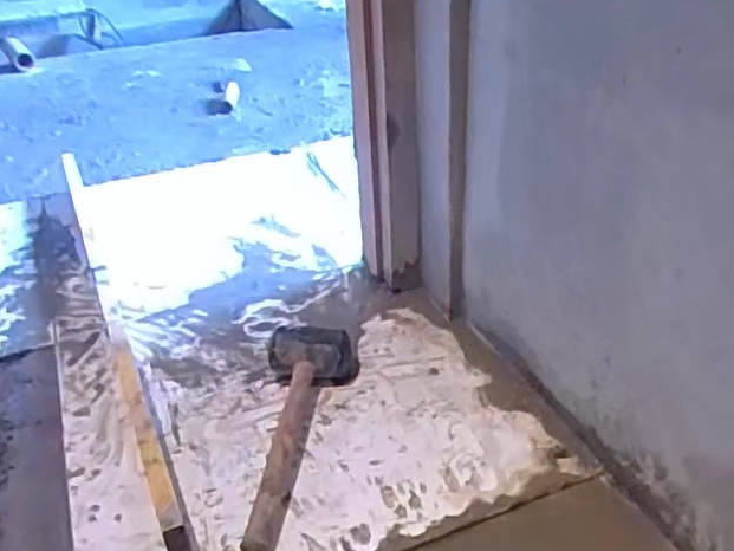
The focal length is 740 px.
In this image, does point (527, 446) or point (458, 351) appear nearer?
point (527, 446)

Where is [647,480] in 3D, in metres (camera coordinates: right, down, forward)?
(0.260, 0.190, 0.677)

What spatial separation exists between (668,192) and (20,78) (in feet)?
6.09

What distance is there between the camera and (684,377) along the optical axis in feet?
1.98

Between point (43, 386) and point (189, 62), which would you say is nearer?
point (43, 386)

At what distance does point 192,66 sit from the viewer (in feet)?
7.00

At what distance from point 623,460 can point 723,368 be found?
7.25 inches

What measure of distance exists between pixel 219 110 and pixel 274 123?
14.3 cm

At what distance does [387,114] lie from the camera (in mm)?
917

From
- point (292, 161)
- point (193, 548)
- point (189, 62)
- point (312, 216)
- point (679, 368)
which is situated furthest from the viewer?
point (189, 62)

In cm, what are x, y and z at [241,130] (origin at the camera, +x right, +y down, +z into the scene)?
(-28.7, -33.2, 171.1)

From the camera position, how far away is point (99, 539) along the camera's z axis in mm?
699

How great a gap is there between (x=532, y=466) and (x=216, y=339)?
1.412ft

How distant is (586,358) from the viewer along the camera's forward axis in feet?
2.39

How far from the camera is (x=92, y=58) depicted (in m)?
2.05

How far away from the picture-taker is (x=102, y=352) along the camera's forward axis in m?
0.95

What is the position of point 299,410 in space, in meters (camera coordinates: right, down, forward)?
(-0.073, 0.147, 0.803)

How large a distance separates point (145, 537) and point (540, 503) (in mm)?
378

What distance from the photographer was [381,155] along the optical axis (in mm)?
980

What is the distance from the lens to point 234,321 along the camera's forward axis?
1000mm

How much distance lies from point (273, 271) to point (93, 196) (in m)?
0.47

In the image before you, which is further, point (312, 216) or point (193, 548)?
point (312, 216)

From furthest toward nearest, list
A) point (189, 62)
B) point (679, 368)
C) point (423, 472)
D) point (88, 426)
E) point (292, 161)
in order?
1. point (189, 62)
2. point (292, 161)
3. point (88, 426)
4. point (423, 472)
5. point (679, 368)
